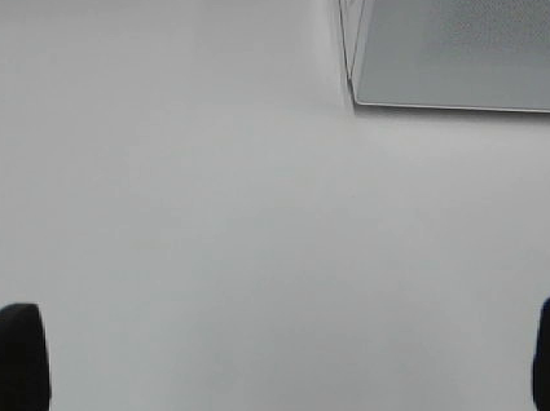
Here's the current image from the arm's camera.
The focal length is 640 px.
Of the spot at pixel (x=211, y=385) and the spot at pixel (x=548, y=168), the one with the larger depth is the spot at pixel (x=548, y=168).
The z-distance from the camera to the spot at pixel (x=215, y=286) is 39.9 cm.
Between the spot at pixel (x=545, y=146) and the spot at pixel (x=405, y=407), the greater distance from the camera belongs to the spot at pixel (x=545, y=146).
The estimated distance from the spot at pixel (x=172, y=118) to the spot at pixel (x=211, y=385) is 22.7 cm.
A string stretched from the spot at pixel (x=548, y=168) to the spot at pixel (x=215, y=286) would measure 26.4 cm.
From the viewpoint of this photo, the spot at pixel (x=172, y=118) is 50.2 cm away.
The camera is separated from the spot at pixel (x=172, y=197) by 44.7 cm.
